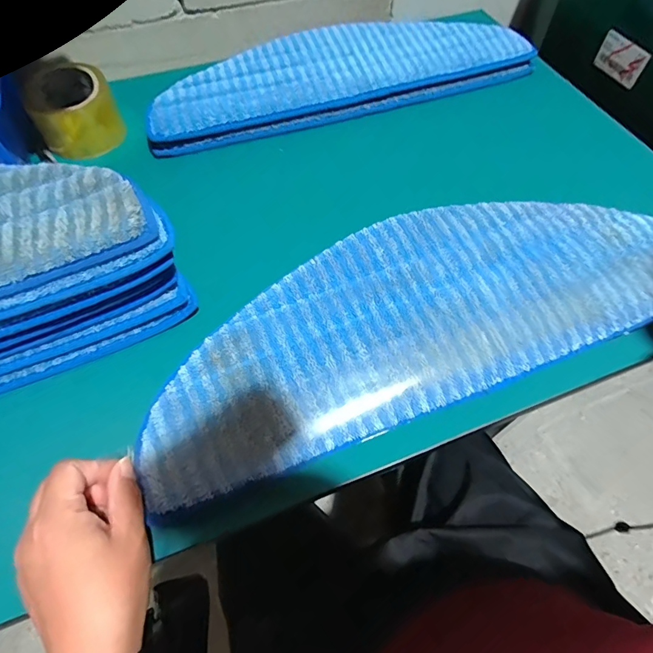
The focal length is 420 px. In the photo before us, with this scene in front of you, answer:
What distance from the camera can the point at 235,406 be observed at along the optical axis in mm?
300

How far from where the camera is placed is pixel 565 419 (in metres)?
1.092

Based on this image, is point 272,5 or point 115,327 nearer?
point 115,327

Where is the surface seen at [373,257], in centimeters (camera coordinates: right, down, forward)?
(3.9, -5.7, 35.1)

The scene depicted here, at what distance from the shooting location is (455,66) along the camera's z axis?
55.4 centimetres

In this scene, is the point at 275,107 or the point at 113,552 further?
the point at 275,107

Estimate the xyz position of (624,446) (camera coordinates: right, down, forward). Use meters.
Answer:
(0.752, 0.303, 1.071)

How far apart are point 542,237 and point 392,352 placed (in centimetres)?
17.5

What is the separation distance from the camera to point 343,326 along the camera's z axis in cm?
32.6

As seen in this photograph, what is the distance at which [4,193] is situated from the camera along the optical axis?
31.8 centimetres

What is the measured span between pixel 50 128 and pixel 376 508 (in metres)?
0.715

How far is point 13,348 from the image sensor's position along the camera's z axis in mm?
329

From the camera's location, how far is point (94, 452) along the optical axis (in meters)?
0.706

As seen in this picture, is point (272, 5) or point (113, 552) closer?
point (113, 552)

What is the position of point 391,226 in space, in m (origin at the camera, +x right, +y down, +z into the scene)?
(0.056, -0.086, 0.364)

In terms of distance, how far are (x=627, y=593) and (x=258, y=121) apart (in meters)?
1.158

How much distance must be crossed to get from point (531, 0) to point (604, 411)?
0.941 metres

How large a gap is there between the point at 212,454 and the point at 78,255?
0.164m

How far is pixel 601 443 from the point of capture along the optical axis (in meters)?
1.071

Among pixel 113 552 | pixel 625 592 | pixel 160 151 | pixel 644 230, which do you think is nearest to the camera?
pixel 113 552

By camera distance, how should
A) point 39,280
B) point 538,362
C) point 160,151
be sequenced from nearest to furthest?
point 39,280
point 538,362
point 160,151

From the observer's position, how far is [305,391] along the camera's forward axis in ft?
1.003
